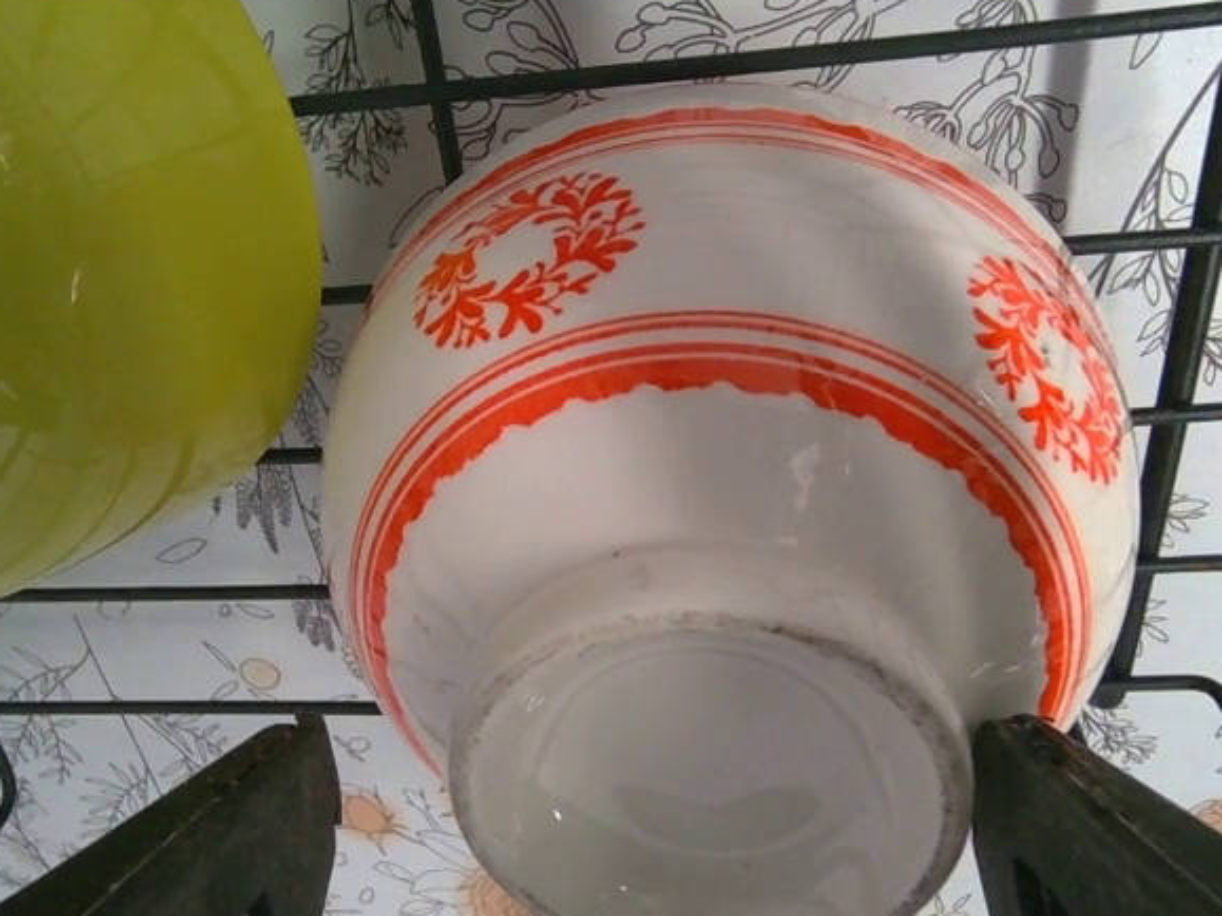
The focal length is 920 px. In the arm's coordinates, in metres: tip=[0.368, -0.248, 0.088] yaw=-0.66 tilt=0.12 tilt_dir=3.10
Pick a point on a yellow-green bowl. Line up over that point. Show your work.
Yellow-green bowl: at (28, 229)
Spot straight below the gripper: (650, 769)
Offset right in the image ≈ -0.062 m
Offset up in the image ≈ 0.053 m
Image right, in the arm's axes = (cos(yaw), sin(yaw)) = (cos(-0.66), sin(-0.66)) = (0.790, -0.613)
Image up, in the arm's axes = (-sin(yaw), cos(yaw)) = (0.613, 0.790)
Move = offset right * image right + offset up * image up = -0.062 * (0.790, -0.613) + 0.053 * (0.613, 0.790) = (-0.016, 0.080) m
Goal = tip + move = (0.368, -0.248) + (-0.016, 0.080) = (0.352, -0.168) m
Distance to move = sqrt((-0.016)^2 + 0.080^2) = 0.082 m
Already lined up (within 0.02 m)? 0.082 >= 0.02, so no
